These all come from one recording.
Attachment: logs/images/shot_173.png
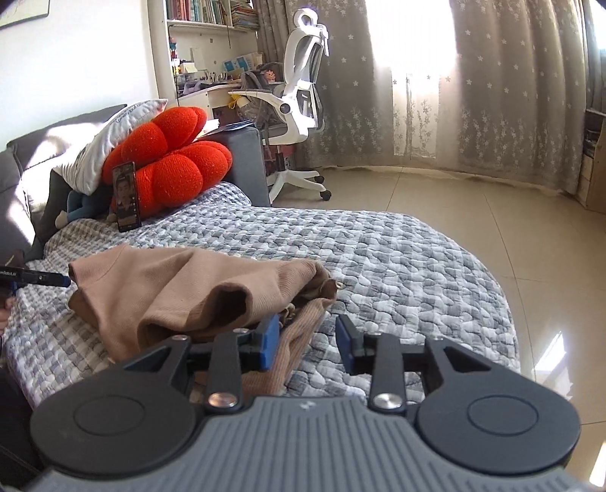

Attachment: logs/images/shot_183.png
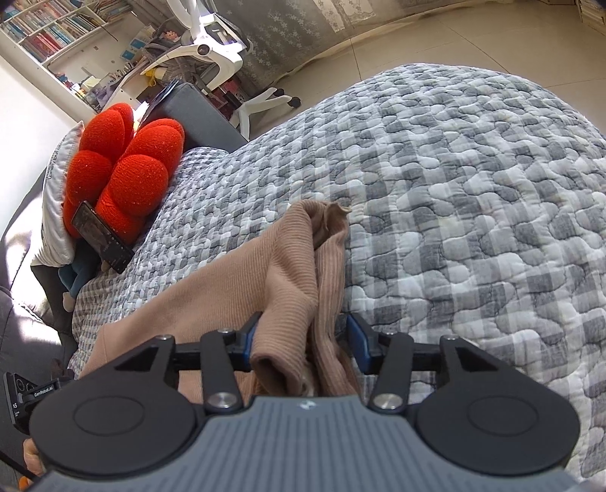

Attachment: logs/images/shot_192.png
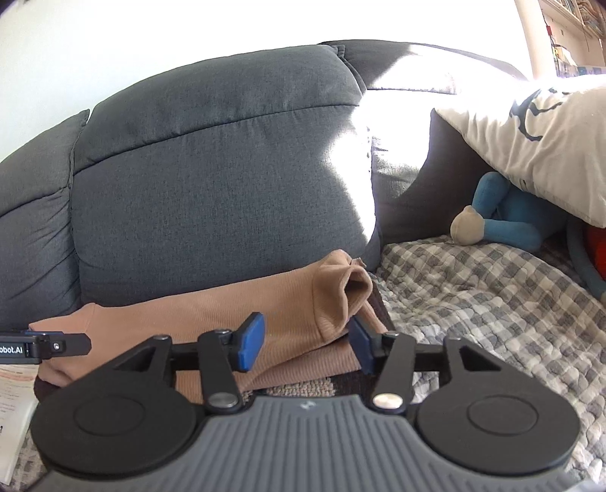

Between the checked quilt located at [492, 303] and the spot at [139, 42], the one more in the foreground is the checked quilt located at [492, 303].
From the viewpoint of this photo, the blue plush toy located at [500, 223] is 34.0 cm away.
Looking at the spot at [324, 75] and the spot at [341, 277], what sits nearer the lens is the spot at [341, 277].
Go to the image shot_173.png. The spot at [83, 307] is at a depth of 28.4 cm.
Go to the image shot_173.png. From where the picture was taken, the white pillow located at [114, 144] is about 62.8 cm away.
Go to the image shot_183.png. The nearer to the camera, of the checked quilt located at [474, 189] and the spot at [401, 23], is the checked quilt located at [474, 189].
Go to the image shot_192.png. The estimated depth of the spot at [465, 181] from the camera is 42.3 cm.
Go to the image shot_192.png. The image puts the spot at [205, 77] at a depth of 39.9 cm.
